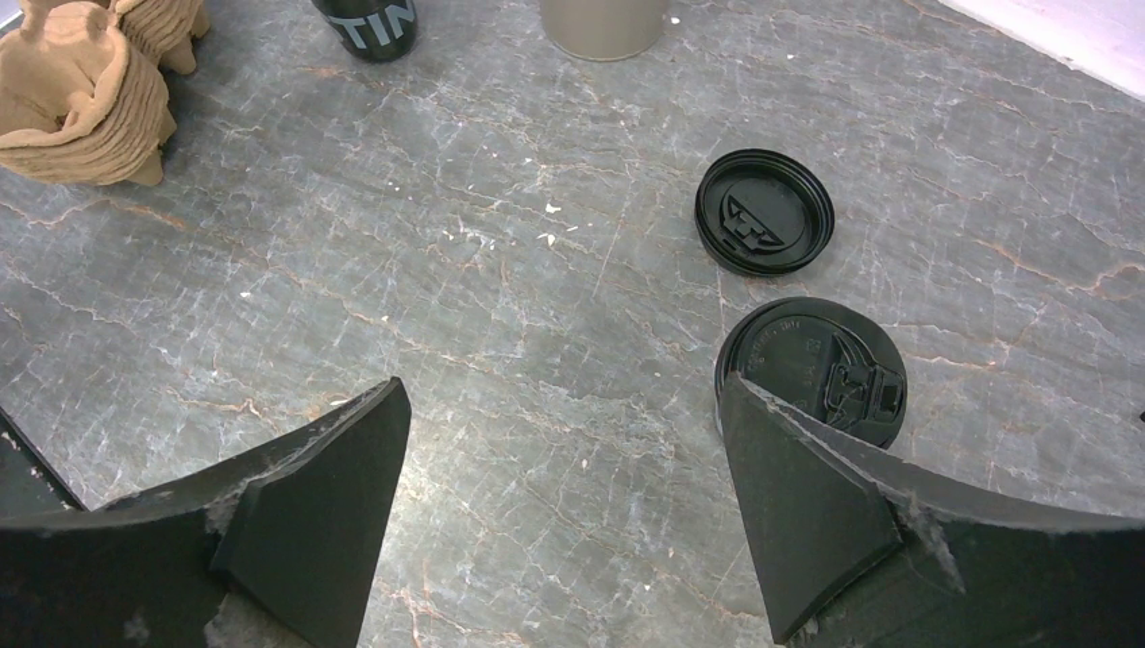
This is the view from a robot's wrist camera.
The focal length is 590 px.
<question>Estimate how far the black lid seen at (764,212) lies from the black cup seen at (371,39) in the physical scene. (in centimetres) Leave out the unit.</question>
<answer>32.7</answer>
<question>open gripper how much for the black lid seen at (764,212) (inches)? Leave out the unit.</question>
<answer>3.7</answer>
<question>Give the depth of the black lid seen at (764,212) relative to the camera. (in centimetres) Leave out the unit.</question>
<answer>40.1</answer>
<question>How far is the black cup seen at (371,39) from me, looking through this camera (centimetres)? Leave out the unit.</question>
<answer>45.2</answer>
